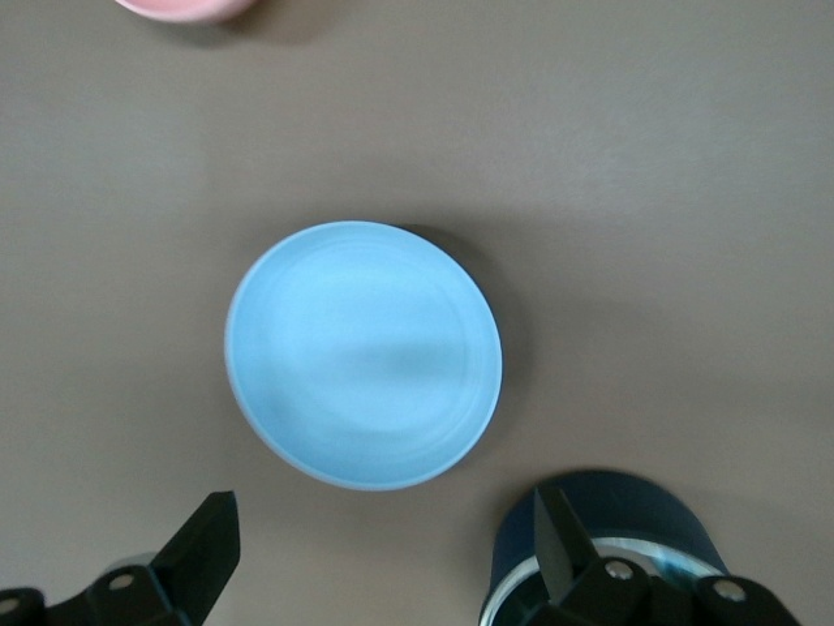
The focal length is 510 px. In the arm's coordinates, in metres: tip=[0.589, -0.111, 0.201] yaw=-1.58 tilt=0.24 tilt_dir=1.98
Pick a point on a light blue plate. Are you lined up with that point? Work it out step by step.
Light blue plate: pixel (364, 354)
Spot straight below the gripper: (466, 338)
Error right in the picture ≈ -0.077 m
Error up in the picture ≈ -0.017 m
Picture right, in the arm's axes = (cos(yaw), sin(yaw)) = (cos(-1.58), sin(-1.58)) = (-0.009, -1.000)
Picture up, in the arm's axes = (-sin(yaw), cos(yaw)) = (1.000, -0.009)
Move = error right × picture right + error up × picture up = -0.077 × (-0.009, -1.000) + (-0.017) × (1.000, -0.009) = (-0.016, 0.077) m
Target = tip + move = (0.589, -0.111) + (-0.016, 0.077) = (0.573, -0.034) m
Distance to move = √((-0.016)² + 0.077²) = 0.079 m
Lined up (within 0.02 m)? 0.079 ≥ 0.02, so no
